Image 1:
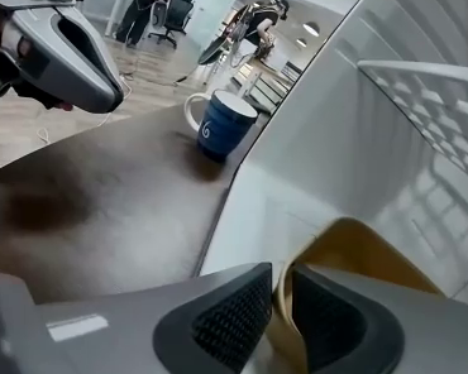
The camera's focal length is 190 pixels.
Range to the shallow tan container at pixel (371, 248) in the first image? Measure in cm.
12.5 centimeters
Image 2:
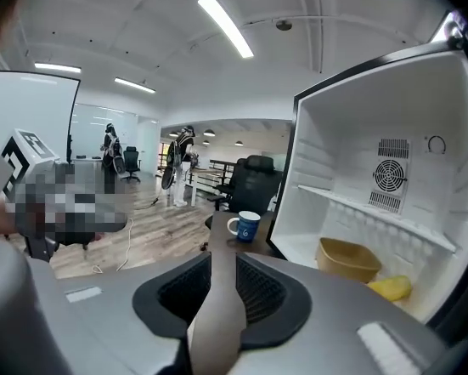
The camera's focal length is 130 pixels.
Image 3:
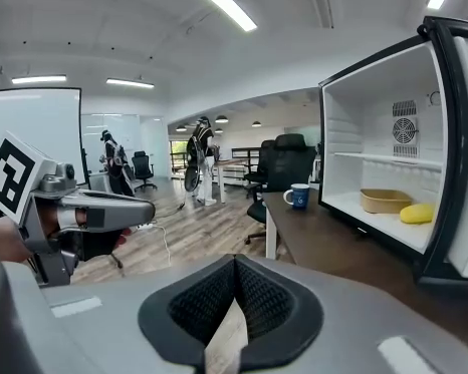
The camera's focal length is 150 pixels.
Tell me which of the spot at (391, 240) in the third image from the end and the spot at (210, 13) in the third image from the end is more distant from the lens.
the spot at (210, 13) in the third image from the end
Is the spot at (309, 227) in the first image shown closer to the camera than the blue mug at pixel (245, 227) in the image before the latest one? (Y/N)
Y
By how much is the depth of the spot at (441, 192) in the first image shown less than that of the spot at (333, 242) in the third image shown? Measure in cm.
21.4 centimeters
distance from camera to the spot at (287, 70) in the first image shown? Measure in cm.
240.5 centimeters
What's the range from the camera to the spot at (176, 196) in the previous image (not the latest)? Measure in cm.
241.3 centimeters
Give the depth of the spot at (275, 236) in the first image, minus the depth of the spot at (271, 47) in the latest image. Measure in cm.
-221.6 centimeters
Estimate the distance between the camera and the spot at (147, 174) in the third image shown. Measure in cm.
407.5 centimeters
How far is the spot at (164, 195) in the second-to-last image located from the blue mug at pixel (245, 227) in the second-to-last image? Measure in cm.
305.7 centimeters
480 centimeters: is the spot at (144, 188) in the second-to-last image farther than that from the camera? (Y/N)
N
